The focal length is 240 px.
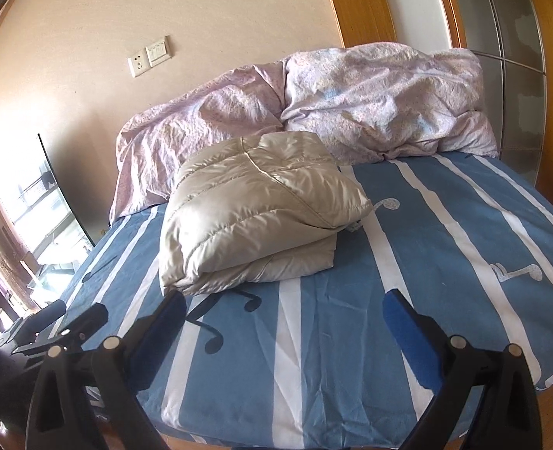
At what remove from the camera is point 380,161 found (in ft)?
1.758

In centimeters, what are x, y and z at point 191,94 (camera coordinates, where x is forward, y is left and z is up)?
(56.2, 23.9, 36.2)

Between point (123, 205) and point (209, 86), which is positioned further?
point (123, 205)

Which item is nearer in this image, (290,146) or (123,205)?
(290,146)

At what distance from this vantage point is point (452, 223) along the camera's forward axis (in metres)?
0.306

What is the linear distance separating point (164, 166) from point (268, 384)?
0.589 m

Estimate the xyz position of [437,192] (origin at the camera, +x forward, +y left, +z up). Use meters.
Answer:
(0.379, -0.307, 0.062)

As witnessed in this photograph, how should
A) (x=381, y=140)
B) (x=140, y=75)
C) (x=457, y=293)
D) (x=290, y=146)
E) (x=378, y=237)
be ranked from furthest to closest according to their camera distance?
(x=140, y=75), (x=381, y=140), (x=290, y=146), (x=378, y=237), (x=457, y=293)

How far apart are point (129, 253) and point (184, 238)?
28.8 centimetres

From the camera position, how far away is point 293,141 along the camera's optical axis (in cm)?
40.9

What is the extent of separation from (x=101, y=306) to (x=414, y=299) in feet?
1.031

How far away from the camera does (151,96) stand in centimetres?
66.0

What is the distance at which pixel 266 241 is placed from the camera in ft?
0.908

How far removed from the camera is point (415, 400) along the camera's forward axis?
0.475 ft

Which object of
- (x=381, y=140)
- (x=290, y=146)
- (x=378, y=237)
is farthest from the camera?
(x=381, y=140)

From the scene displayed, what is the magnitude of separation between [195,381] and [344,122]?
55.4cm

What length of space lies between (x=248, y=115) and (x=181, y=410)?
608 mm

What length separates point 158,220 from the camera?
57.4 centimetres

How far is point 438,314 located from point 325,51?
59.5 centimetres

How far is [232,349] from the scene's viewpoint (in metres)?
0.247

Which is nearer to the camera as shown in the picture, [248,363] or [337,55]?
[248,363]

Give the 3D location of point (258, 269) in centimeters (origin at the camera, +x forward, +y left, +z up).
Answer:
(29.9, 2.3, -5.6)

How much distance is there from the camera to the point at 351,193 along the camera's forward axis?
29.7cm
